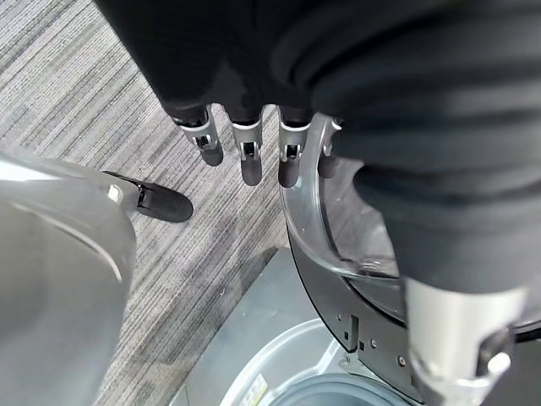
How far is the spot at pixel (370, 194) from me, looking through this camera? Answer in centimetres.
7.3
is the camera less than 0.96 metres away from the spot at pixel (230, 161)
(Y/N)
Y.
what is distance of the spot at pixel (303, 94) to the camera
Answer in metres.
0.078
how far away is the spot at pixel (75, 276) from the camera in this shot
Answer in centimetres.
12.3
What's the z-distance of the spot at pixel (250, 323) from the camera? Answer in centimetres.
48.9
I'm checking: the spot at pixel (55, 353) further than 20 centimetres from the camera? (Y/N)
N.
